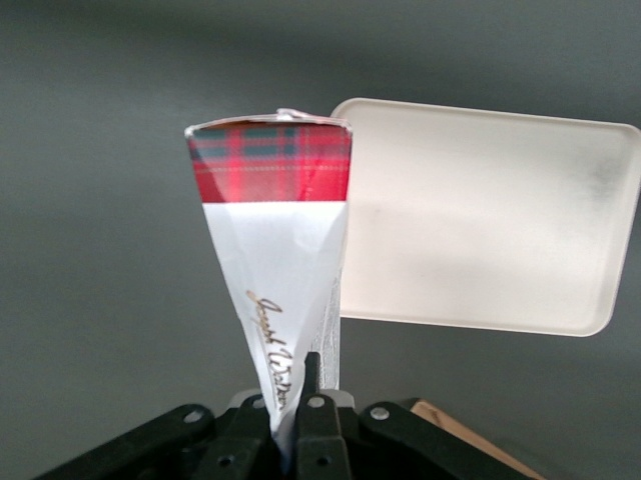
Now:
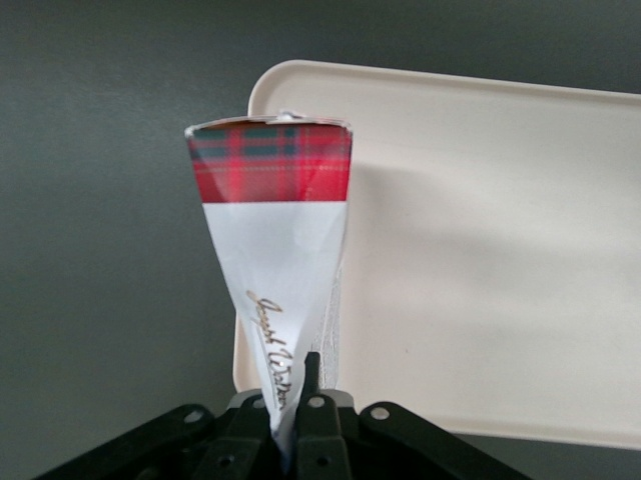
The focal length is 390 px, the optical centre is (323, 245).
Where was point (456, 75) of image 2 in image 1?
[450, 106]
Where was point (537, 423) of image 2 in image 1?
[503, 322]
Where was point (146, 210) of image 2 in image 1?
hidden
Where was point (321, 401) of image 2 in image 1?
on the gripper
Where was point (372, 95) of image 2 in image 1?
[400, 117]
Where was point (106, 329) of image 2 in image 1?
hidden
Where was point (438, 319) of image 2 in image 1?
[440, 254]
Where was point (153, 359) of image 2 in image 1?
hidden
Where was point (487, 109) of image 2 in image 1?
[468, 125]
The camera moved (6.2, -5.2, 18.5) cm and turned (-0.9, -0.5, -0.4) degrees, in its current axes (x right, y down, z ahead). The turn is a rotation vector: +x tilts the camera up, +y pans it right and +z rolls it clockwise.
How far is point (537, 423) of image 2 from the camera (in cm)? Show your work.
Match in image 1: (503, 322)
Lens distortion: small
With the camera's turn undone = (503, 322) rotated by (0.9, 0.5, 0.4) degrees = (506, 317)
Disparity in y = 317 - 423 = -106 px
Pixels from centre = 317 - 245 = 72 px
Depth = (focal length * move down - pixels from centre * move ahead) / disparity = (390 * (-5.2) - 72 * 18.5) / (-106) = (-2028 - 1332) / (-106) = -3360 / (-106) = 31.7 cm
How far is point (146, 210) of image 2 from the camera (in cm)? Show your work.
Match in image 1: hidden, so can't triangulate
Estimated depth ~ 29.1 cm
